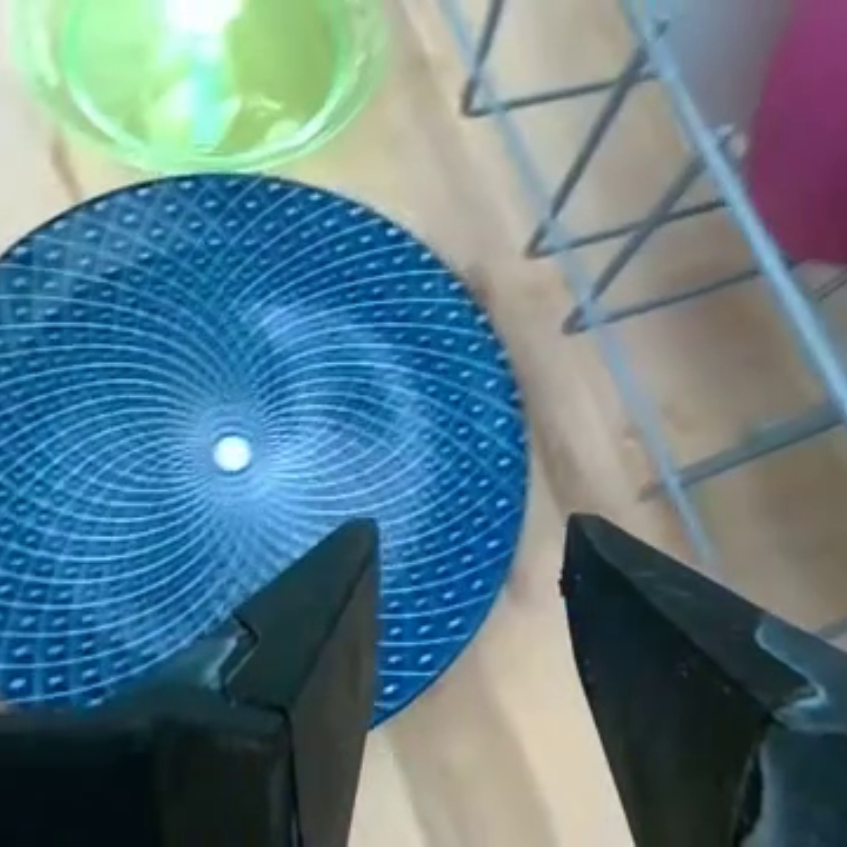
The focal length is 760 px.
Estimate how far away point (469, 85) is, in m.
0.352
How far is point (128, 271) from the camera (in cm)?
28.8
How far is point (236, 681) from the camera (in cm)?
6.0
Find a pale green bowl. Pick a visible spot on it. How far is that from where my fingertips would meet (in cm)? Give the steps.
Where the fingertips would meet: pixel (486, 549), depth ≈ 10.9 cm
Pale green bowl: pixel (198, 57), depth ≈ 33.9 cm
Forward = object depth - fingertip depth = 33.9 - 10.9 = 23.0 cm
Right of the fingertips ≈ -10.6 cm
Down from the fingertips ≈ -18.0 cm
Distance = √(forward² + right² + down²) = √(23.0² + (-10.6)² + (-18.0)²) = 31.1 cm
